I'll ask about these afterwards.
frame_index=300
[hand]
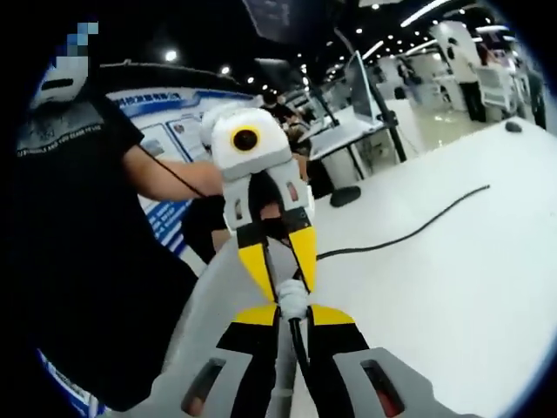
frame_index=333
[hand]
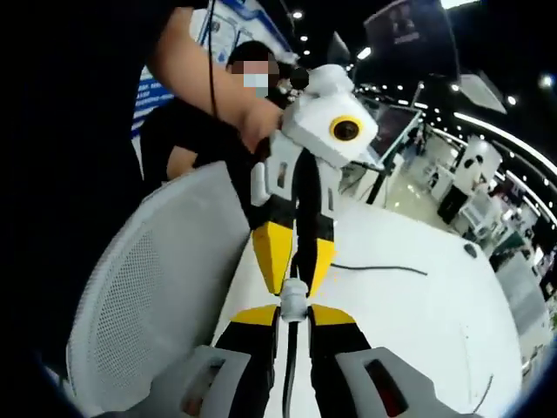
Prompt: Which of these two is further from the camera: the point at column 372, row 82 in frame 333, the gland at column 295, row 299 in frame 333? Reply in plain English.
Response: The point at column 372, row 82 in frame 333 is the farther one.

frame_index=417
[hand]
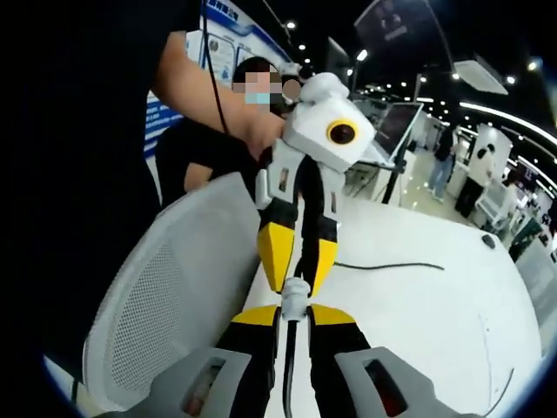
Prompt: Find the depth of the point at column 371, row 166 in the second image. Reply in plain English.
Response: 53.1 cm or so.

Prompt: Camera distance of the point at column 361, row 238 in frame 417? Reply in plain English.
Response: 44.7 cm.

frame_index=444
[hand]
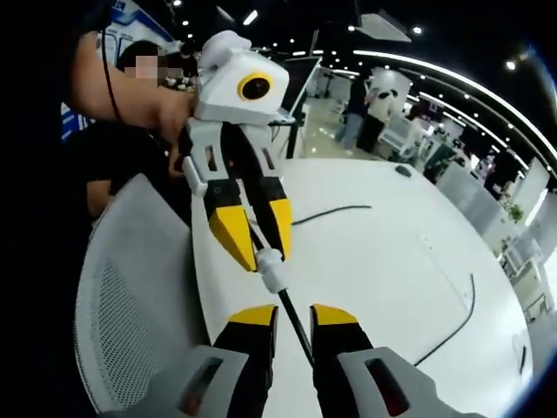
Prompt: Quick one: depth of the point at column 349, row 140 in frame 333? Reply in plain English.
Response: The camera is 14.1 cm from the point at column 349, row 140 in frame 333.

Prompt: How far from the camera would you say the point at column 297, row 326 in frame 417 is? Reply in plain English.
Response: 25.8 cm from the camera.

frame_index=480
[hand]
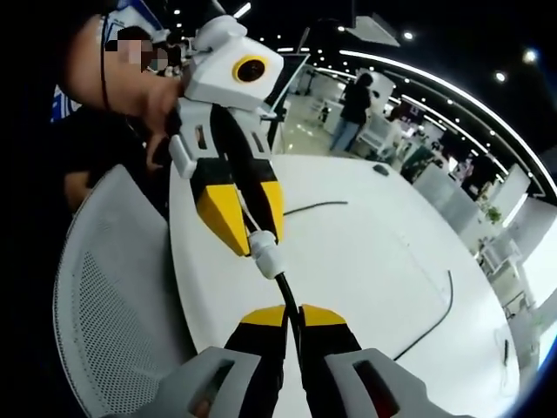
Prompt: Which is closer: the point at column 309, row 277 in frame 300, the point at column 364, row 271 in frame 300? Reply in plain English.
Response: I'd say the point at column 309, row 277 in frame 300.

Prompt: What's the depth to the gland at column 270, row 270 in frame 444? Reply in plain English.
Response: It's about 12.3 cm away.

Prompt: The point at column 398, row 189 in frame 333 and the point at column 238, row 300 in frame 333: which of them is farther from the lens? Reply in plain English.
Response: The more distant is the point at column 398, row 189 in frame 333.

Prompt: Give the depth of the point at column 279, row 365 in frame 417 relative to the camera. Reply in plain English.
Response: The point at column 279, row 365 in frame 417 sits about 19.9 cm away.

